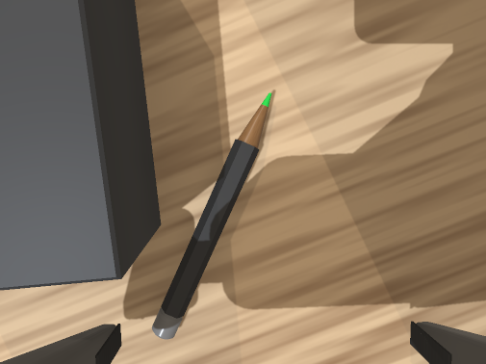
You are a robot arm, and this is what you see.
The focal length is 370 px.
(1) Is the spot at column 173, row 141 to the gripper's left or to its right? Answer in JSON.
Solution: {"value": "left"}
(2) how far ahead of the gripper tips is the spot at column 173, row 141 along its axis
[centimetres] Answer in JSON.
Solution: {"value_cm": 1}
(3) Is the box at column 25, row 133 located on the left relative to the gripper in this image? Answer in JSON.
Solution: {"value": true}
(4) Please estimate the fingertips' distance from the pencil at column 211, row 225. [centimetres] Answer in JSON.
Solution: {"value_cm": 4}
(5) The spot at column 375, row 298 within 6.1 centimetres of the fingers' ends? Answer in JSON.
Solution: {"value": true}
